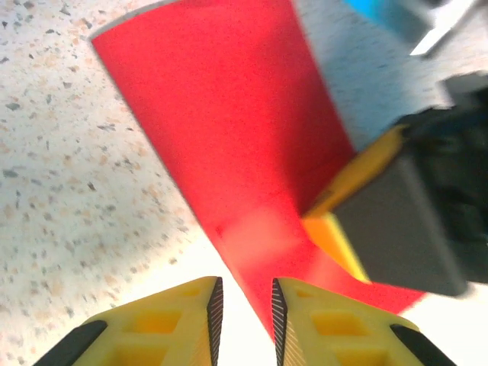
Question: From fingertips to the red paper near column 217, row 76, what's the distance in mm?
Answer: Looks like 99 millimetres.

